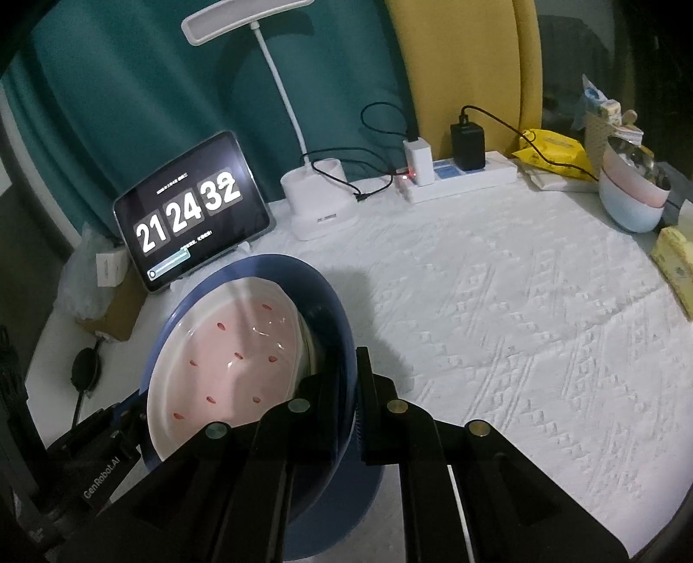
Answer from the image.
<question>Taking depth into account, what's the distance between the point at (308, 396) and the point at (509, 237)?
A: 29.2 cm B: 19.6 cm</question>
<answer>A</answer>
<question>Could you estimate how far the point at (192, 254) is from the camera?
A: 25.0 cm B: 16.9 cm C: 36.8 cm</question>
<answer>C</answer>
<question>What distance separates the point at (308, 396) from the camera?
A: 5.4 cm B: 14.4 cm C: 8.8 cm D: 3.3 cm</question>
<answer>C</answer>
<question>Range to the point at (244, 134)?
A: 10.4 cm B: 19.6 cm C: 36.9 cm</question>
<answer>C</answer>
<question>Which would the camera see as farther away: the point at (378, 503) or the point at (424, 252)?
A: the point at (424, 252) B: the point at (378, 503)</question>
<answer>A</answer>
<question>I want to know how far the point at (244, 134) is from the point at (192, 254).
A: 21.3 cm B: 11.1 cm</question>
<answer>A</answer>
<question>Camera-to-point at (509, 237) range?
A: 54.6 cm B: 26.9 cm</question>
<answer>B</answer>
